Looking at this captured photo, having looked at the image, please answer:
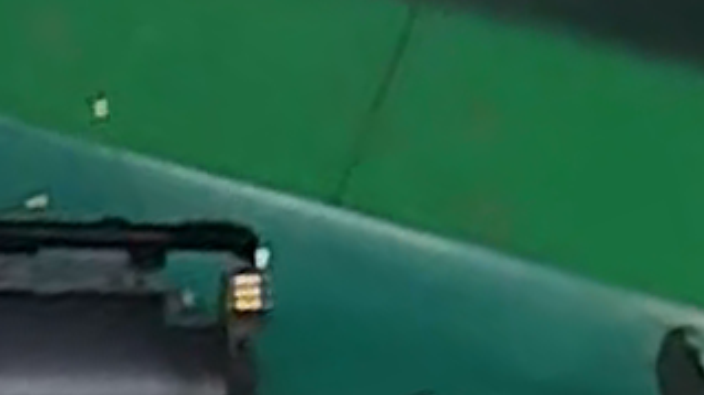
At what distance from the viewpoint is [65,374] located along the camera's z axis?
0.39 metres

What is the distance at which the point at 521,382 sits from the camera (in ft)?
1.36

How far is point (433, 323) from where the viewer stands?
0.42 m

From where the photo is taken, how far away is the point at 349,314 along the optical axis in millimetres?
420

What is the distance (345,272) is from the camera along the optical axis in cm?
42.4

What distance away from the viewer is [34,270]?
392 millimetres

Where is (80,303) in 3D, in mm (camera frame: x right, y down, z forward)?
(-61, 24, 391)

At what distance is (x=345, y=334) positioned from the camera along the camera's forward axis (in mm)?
419

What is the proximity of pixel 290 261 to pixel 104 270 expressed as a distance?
2.11 inches

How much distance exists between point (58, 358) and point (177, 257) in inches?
1.38

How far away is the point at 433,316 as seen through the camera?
420 millimetres

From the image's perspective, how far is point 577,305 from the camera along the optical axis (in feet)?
1.37

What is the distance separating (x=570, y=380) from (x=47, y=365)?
12.2 cm

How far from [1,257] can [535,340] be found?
0.416 feet

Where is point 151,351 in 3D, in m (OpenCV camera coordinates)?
(-0.045, 0.034, 0.388)

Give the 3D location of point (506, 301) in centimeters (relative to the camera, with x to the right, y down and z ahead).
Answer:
(3.7, 2.5, 42.0)
